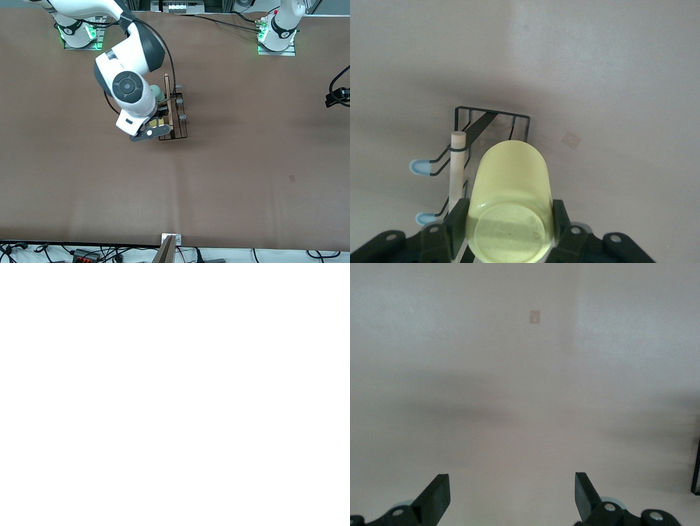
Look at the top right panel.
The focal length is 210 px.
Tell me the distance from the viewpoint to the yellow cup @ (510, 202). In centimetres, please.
13.0 centimetres
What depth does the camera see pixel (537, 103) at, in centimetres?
36.3 centimetres
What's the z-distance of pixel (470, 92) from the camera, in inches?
14.4 inches
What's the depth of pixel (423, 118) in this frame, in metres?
0.385 metres
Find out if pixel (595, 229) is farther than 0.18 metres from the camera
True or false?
True
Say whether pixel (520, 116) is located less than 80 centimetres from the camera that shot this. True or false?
True
